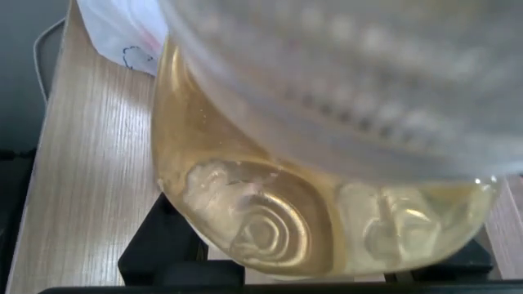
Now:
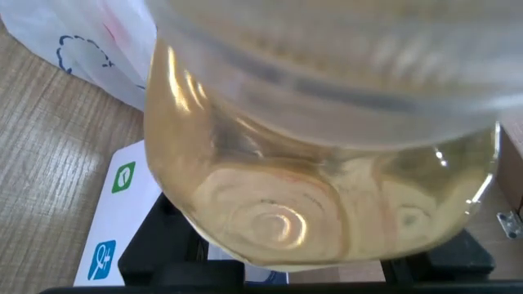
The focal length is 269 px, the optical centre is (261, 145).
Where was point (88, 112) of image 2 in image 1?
[146, 89]
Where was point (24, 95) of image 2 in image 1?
[116, 87]
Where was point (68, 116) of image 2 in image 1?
[137, 94]
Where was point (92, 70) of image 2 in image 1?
[142, 64]
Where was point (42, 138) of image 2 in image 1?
[129, 108]
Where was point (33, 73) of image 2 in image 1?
[117, 74]
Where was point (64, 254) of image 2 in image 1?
[152, 161]
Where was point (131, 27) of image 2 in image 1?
[159, 38]
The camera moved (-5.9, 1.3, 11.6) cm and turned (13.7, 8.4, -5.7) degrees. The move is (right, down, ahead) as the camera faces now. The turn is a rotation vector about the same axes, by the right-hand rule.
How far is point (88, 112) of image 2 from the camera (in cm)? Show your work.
Match in image 1: (146, 89)
Lens distortion: small
With the camera's turn undone = (146, 89) rotated by (-13.7, -8.4, 5.7) degrees = (103, 139)
Disparity in y = 139 - 112 = 27 px
Pixels from centre = 139 - 145 = -6 px
Depth = (focal length · move down - pixels from centre · move ahead) / disparity = (269 · 1.3 - (-6) · 11.6) / 27 = (349.7 - (-69.6)) / 27 = 419.3 / 27 = 15.5 cm
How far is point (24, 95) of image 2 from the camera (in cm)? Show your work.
Match in image 1: (116, 87)
Lens distortion: small
With the camera's turn undone = (116, 87) rotated by (-13.7, -8.4, 5.7) degrees = (70, 133)
Disparity in x = 70 - 24 = 46 px
Pixels from centre = 70 - 261 = -191 px
Depth = (focal length · move right - pixels from centre · move ahead) / disparity = (269 · (-5.9) - (-191) · 11.6) / 46 = (-1587.1 - (-2215.6)) / 46 = 628.5 / 46 = 13.7 cm
